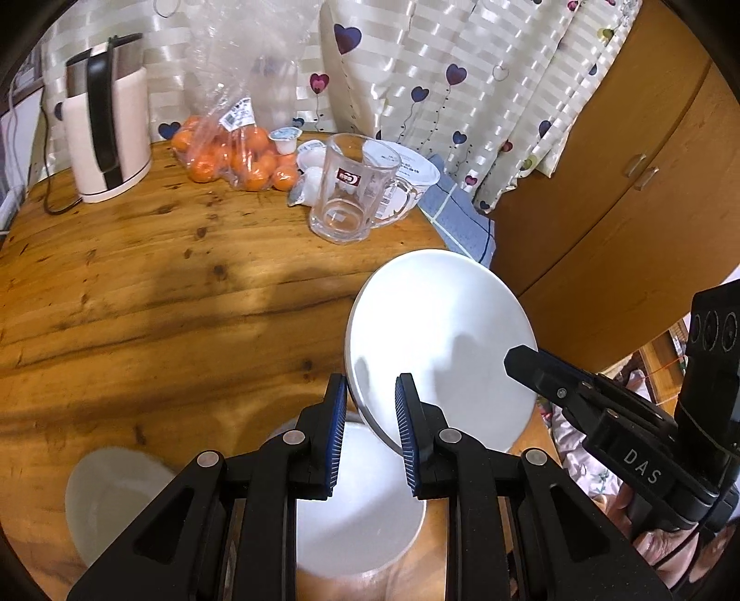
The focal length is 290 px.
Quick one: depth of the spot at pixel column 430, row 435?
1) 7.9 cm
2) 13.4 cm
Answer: 1) 7.9 cm
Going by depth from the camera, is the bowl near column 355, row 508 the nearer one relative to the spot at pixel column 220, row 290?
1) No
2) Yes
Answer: 2) Yes
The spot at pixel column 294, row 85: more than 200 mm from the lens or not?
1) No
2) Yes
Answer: 2) Yes
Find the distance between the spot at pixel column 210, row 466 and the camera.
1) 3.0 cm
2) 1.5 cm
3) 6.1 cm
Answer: 3) 6.1 cm
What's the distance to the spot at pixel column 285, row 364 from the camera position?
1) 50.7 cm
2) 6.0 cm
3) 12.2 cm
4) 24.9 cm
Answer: 4) 24.9 cm
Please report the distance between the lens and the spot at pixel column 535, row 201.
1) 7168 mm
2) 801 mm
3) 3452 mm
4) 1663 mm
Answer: 2) 801 mm
